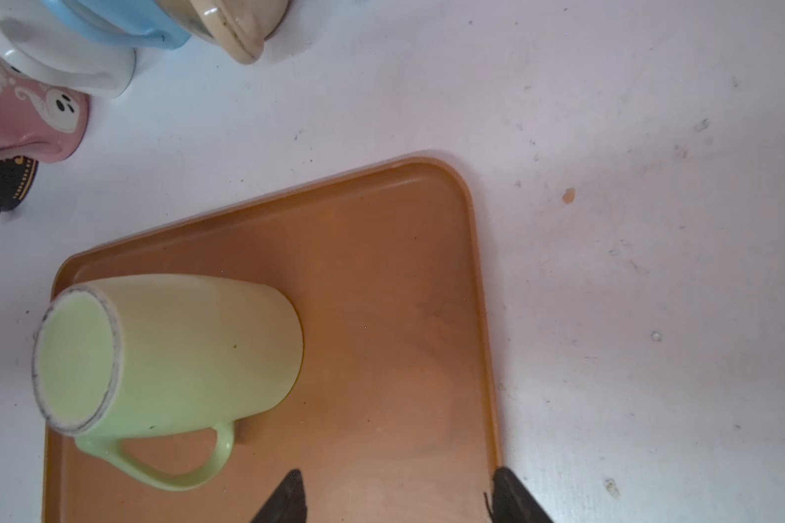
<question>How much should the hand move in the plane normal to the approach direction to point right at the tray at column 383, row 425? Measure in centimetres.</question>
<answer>left: 0.9 centimetres and down: 6.6 centimetres</answer>
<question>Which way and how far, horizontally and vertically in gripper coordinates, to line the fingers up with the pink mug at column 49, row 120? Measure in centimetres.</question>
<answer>left: 32.1 centimetres and up: 8.7 centimetres</answer>
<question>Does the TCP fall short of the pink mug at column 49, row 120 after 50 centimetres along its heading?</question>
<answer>nope</answer>
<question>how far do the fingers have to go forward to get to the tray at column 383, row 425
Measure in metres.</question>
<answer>about 0.085 metres</answer>
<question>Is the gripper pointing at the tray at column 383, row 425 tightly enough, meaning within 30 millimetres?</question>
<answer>nope</answer>
